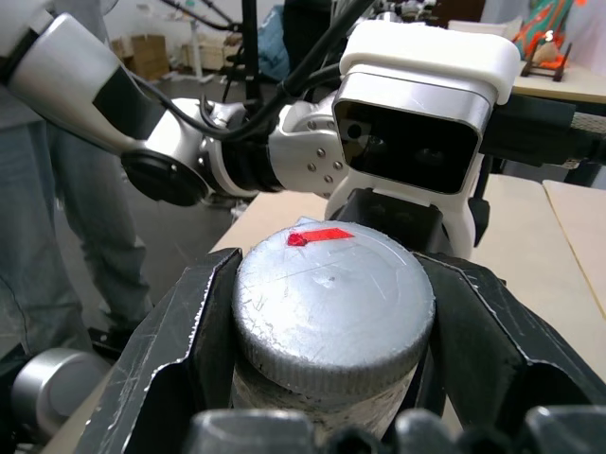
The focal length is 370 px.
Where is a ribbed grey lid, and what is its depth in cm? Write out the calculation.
Location: (330, 308)
Endpoints: (233, 308), (434, 308)
Size in pixels = 434 − 233 = 201 px
Physical size ≈ 4.2 cm
Depth = focal length × physical size / size in pixels = 370 × 4.2 / 201 = 7.7 cm
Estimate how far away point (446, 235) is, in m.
0.140
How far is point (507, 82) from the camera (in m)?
0.093
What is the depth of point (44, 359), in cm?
35.3
